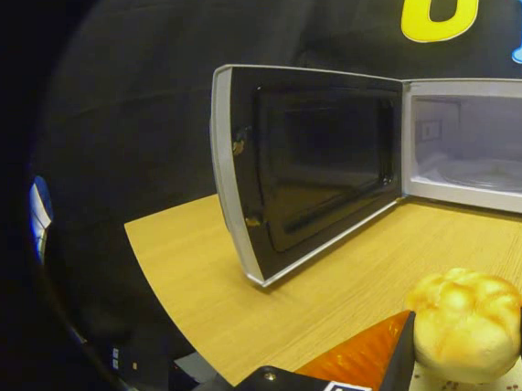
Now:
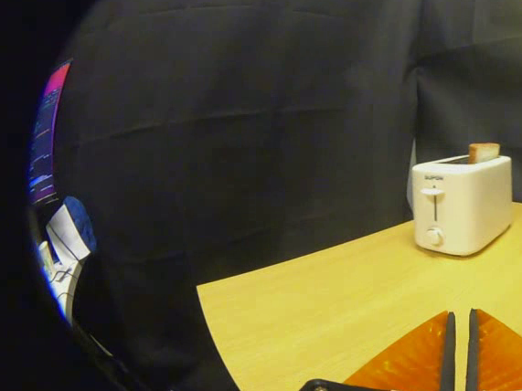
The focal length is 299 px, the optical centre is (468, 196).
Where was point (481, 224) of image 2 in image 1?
hidden
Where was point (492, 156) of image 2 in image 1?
hidden
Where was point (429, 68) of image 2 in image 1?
[315, 51]
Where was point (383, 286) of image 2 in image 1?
hidden
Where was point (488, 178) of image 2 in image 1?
hidden
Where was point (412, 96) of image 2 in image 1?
hidden
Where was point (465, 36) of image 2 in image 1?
[346, 24]
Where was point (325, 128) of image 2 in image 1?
hidden
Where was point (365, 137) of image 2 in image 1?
hidden
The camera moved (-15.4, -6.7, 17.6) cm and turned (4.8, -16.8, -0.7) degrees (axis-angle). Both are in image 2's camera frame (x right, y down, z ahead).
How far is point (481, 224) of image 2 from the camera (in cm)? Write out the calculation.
Match in image 1: hidden, so can't triangulate
Estimated depth ~ 48.2 cm
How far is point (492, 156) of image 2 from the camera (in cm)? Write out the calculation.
Match in image 1: hidden, so can't triangulate
Estimated depth ~ 54.2 cm
